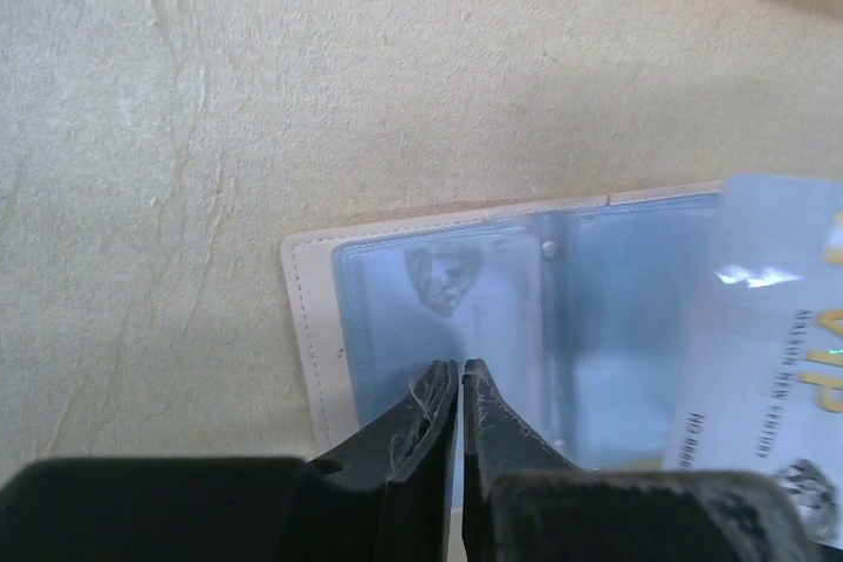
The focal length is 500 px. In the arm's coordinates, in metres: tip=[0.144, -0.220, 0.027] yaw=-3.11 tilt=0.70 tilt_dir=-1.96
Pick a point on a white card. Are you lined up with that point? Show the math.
White card: at (842, 258)
Where the gripper would land if it went straight down: (446, 353)
Gap right in the picture ≈ 0.064 m
Gap up in the picture ≈ 0.039 m
Picture right, in the arm's axes = (cos(yaw), sin(yaw)) = (cos(-3.11), sin(-3.11)) = (-1.000, -0.032)
Picture up, in the arm's axes = (-sin(yaw), cos(yaw)) = (0.032, -1.000)
Move = gap right × picture right + gap up × picture up = 0.064 × (-1.000, -0.032) + 0.039 × (0.032, -1.000) = (-0.063, -0.041) m
Goal = tip + move = (0.144, -0.220) + (-0.063, -0.041) = (0.081, -0.261) m
Length of the move = √((-0.063)² + (-0.041)²) = 0.075 m
Lined up (within 0.02 m)? 0.075 ≥ 0.02, so no
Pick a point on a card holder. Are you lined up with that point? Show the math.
Card holder: at (546, 292)
Where the gripper would land if it went straight down: (446, 353)
Gap right in the picture ≈ 0.033 m
Gap up in the picture ≈ 0.019 m
Picture right, in the arm's axes = (cos(yaw), sin(yaw)) = (cos(-3.11), sin(-3.11)) = (-1.000, -0.032)
Picture up, in the arm's axes = (-sin(yaw), cos(yaw)) = (0.032, -1.000)
Move = gap right × picture right + gap up × picture up = 0.033 × (-1.000, -0.032) + 0.019 × (0.032, -1.000) = (-0.032, -0.020) m
Goal = tip + move = (0.144, -0.220) + (-0.032, -0.020) = (0.112, -0.240) m
Length of the move = √((-0.032)² + (-0.020)²) = 0.038 m
Lined up (within 0.02 m)? 0.038 ≥ 0.02, so no
